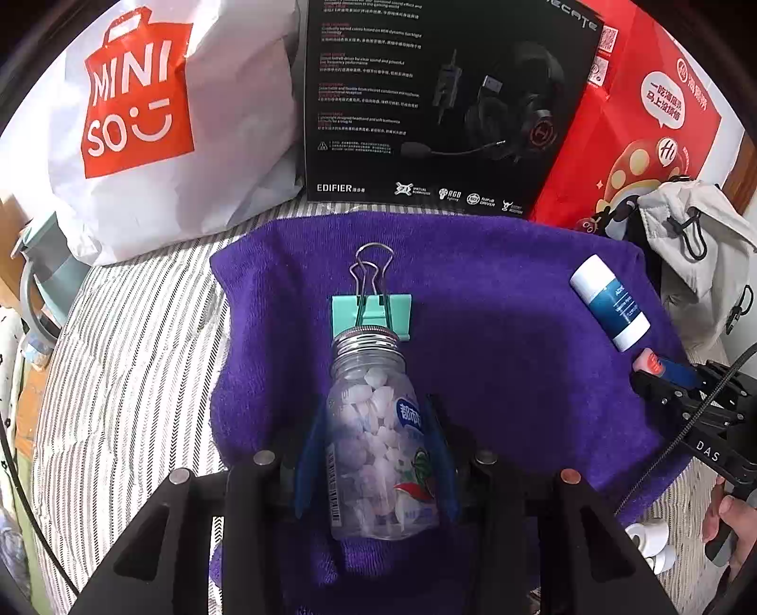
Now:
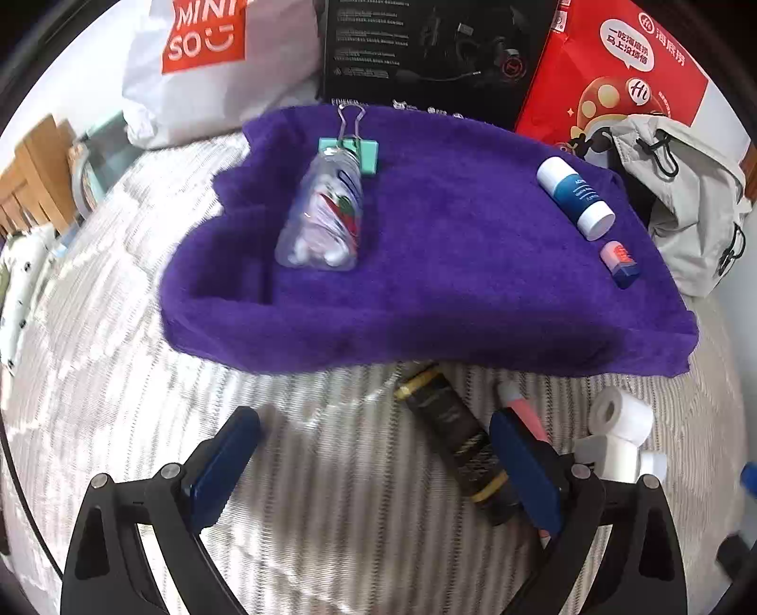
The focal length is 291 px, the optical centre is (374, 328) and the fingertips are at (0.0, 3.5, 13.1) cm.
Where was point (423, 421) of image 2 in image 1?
out of view
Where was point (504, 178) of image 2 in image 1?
[539, 293]
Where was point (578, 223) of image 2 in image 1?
[615, 339]
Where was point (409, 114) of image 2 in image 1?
[432, 221]
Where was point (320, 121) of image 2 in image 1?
[319, 245]
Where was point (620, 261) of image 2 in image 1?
[652, 373]
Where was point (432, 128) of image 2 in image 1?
[460, 238]
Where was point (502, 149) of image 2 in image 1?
[534, 251]
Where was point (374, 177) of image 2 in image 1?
[409, 340]
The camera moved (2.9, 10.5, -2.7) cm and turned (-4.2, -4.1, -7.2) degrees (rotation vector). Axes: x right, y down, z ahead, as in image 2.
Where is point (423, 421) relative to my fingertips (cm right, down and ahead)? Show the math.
Match in image 1: out of view, so can't triangulate
Depth ~ 11.3 cm
Right of the camera ~ 2.0 cm
Down from the camera ~ 3.8 cm
Offset = (right, down, depth) - fingertips = (2.0, 3.8, 11.3) - (0.0, 3.5, 13.1) = (2.0, 0.3, -1.8) cm
Would the fingertips close on that exact spot? yes
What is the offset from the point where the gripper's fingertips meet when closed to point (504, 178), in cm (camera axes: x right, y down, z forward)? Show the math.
Match in image 1: (539, 293)
Lens distortion: too large to triangulate
Depth ~ 20.6 cm
Right of the camera ~ 11.0 cm
Down from the camera ~ -12.8 cm
Offset = (right, down, depth) - fingertips = (11.0, -12.8, 20.6) - (0.0, 3.5, 13.1) = (11.0, -16.3, 7.5) cm
Would the fingertips close on that exact spot? no
